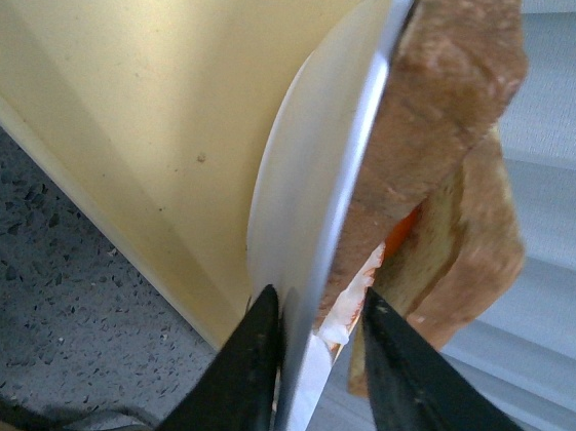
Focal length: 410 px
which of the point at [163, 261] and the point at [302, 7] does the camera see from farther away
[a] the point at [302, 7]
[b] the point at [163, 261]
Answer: a
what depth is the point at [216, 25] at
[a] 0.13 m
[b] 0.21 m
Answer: a
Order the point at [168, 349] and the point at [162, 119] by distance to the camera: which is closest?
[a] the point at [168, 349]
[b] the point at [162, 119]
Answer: b
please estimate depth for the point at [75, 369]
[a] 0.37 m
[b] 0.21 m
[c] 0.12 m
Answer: c
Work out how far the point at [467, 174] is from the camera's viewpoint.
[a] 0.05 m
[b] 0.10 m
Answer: b
